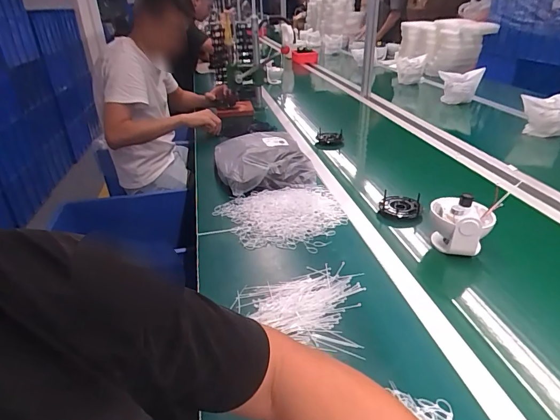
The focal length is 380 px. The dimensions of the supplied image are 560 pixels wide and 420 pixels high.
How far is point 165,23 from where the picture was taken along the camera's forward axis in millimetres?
1150

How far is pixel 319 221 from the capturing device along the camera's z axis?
0.855 metres

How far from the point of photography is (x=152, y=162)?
146.6 centimetres

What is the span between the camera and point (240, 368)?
328mm

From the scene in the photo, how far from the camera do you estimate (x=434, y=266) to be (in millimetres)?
768

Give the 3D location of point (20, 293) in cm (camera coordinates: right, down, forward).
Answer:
(-14.8, 4.8, 21.6)

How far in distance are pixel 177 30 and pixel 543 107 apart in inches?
48.40

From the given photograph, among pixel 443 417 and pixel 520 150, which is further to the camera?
pixel 520 150

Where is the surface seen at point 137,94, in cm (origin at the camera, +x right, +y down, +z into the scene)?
(-46.8, -37.9, 124.2)

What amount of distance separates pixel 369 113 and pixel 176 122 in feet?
3.665

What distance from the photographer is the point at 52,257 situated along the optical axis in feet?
0.777

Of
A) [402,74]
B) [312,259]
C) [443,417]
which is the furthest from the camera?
[402,74]

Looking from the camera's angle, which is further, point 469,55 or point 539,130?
point 469,55

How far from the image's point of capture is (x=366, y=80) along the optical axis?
2.673 metres

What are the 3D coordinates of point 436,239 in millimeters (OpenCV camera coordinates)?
(330, 63, 801)

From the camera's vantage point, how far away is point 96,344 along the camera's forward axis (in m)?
0.232

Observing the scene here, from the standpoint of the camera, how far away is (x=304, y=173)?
39.96 inches

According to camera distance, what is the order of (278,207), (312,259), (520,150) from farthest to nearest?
(520,150) > (278,207) > (312,259)

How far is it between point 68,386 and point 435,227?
2.439 feet

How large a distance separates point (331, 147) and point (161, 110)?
0.656m

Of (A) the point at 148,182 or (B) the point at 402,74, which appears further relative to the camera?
(B) the point at 402,74

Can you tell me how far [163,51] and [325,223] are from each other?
896mm

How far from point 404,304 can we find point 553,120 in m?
1.074
